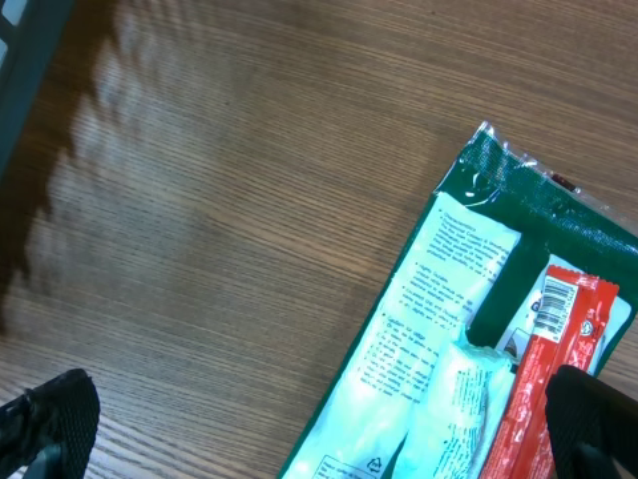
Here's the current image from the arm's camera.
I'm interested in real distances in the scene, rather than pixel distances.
How far is point (x=493, y=331) located from point (x=234, y=313)?

About 146 millimetres.

Please compare point (x=601, y=397) and point (x=467, y=188) and say which is nearer to the camera.

Point (x=601, y=397) is nearer the lens.

Depth estimate for point (x=234, y=313), please.

250 millimetres from the camera.

Distance of point (x=122, y=459) relative to point (x=206, y=99)?

It comes to 214 millimetres.

What depth would a depth sensor at the camera report for point (x=493, y=331)?

Approximately 237 millimetres.

